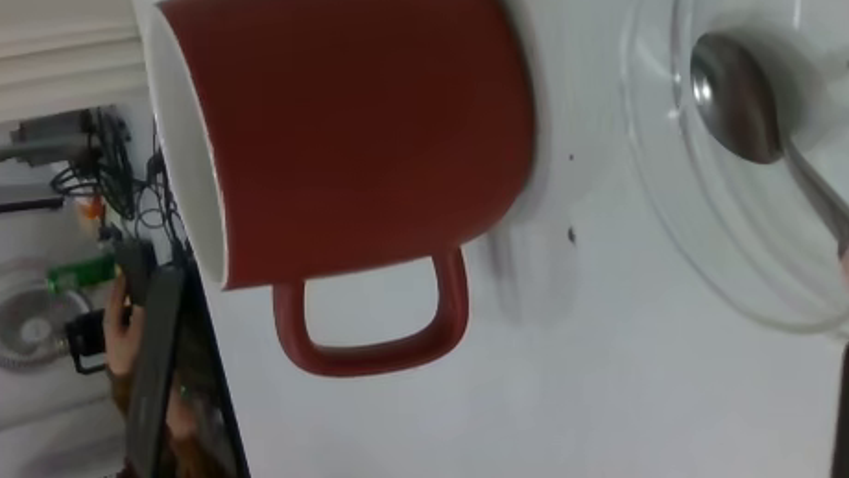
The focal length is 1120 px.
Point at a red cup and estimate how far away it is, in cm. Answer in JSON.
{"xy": [344, 109], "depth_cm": 28.1}
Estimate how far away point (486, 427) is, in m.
0.41
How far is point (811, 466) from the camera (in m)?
0.24
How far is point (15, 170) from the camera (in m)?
2.07
